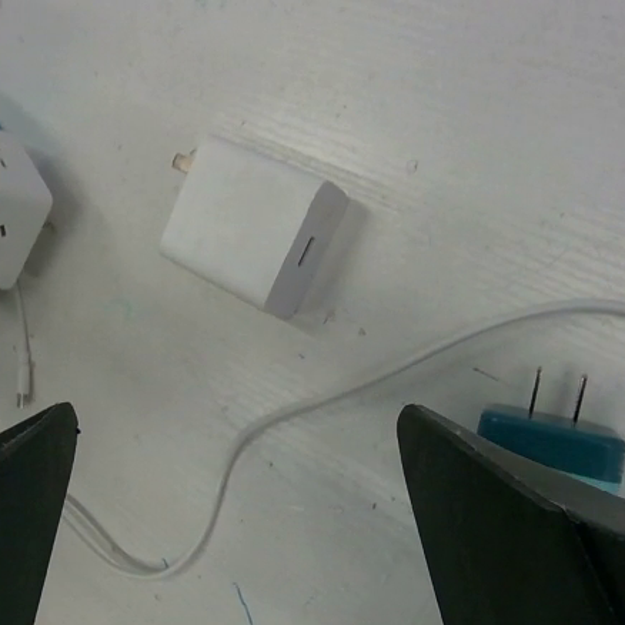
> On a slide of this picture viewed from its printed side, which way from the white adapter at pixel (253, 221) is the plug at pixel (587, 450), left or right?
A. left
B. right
B
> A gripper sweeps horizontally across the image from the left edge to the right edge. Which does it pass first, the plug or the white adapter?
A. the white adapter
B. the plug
A
